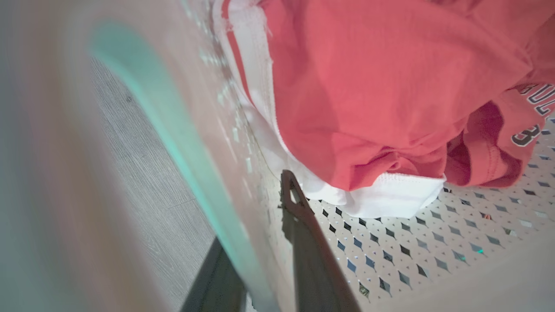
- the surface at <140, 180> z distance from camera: 44 centimeters
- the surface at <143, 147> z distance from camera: 42 centimeters
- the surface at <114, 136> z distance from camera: 40 centimeters
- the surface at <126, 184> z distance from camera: 44 centimeters
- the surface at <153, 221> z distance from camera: 48 centimeters
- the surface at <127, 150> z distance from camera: 41 centimeters
